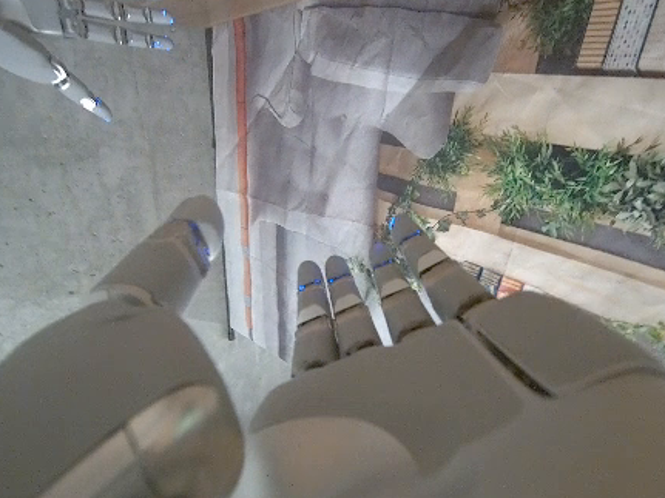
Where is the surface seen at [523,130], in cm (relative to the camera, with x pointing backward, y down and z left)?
(-45.5, -14.7, -25.9)

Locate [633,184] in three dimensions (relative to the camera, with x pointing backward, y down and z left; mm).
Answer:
(-393, -71, -360)

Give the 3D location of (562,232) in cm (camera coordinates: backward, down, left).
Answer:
(-45.3, -2.1, -31.5)

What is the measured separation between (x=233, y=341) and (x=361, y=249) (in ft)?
2.378

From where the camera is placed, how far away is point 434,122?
54.9cm

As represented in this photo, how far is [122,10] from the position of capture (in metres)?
0.432

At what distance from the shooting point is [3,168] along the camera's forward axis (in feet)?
2.480

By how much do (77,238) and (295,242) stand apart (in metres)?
0.516

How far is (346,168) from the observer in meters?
0.723

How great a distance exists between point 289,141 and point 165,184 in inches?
15.90

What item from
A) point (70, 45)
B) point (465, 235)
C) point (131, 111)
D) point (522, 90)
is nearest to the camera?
point (522, 90)

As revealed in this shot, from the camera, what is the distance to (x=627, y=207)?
1.318 ft

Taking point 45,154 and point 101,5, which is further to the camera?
point 45,154

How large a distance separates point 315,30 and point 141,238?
0.663 meters

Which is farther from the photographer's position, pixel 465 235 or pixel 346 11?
pixel 346 11

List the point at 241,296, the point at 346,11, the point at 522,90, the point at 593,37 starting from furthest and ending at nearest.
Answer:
the point at 241,296, the point at 346,11, the point at 522,90, the point at 593,37

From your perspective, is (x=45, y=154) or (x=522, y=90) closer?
(x=522, y=90)

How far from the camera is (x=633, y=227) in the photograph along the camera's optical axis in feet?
1.314

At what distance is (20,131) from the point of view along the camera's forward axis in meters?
0.764

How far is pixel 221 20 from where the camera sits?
0.866 metres

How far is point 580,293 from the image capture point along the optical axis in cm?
44.5

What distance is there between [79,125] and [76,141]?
33 mm

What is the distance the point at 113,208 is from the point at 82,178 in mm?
89
